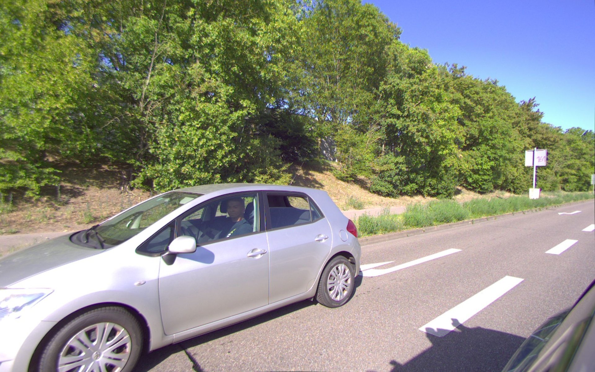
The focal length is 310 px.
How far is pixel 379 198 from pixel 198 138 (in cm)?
1033

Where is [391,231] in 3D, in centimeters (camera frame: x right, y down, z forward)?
(285, 137, 895)

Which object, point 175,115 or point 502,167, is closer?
point 175,115

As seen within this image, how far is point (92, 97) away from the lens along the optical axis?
9.76 meters

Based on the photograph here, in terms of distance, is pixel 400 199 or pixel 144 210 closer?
pixel 144 210

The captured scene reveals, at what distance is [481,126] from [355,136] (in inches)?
534

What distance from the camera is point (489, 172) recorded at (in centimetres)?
2756

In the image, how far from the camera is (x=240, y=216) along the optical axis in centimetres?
340

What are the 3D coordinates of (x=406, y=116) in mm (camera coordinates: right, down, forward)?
(6002, -3369, 16377)

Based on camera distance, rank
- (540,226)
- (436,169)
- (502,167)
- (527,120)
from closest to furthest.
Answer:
(540,226) < (436,169) < (502,167) < (527,120)

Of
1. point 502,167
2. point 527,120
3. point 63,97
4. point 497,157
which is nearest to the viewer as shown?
point 63,97

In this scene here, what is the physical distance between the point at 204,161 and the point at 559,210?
862 inches

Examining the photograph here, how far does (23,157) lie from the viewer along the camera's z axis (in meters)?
8.96

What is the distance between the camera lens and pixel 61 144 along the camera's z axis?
8.87m

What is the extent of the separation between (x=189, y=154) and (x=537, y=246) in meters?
9.93

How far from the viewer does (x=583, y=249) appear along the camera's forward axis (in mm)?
7304

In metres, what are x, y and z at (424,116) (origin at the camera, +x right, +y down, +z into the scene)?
(7.10, -3.42, 16.65)

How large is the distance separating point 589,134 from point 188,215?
91.3m

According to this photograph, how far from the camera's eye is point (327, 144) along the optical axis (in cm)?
4942

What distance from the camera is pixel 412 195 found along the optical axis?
1998cm

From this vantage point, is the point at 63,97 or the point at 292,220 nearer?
the point at 292,220

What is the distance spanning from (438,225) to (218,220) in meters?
8.73

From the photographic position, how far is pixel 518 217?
14.9 metres
